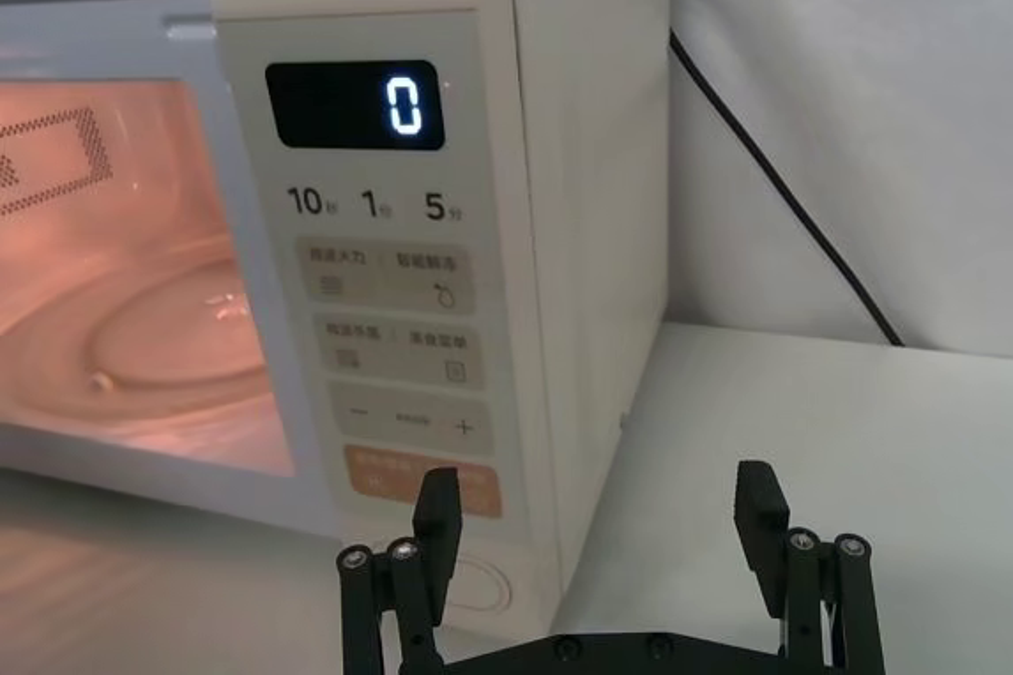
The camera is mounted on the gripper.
[request] Of the display at (327, 105) and the button at (402, 417), which lies nearer to the camera? Answer in JSON.
[reply] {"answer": "display"}
[request] open gripper how much for the display at (327, 105), in cm? Answer in JSON.
[reply] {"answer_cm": 2.3}
[request] Please estimate how far the button at (402, 417) lies from the display at (327, 105). Give it in cm. Answer in JSON.
[reply] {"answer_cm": 10.4}
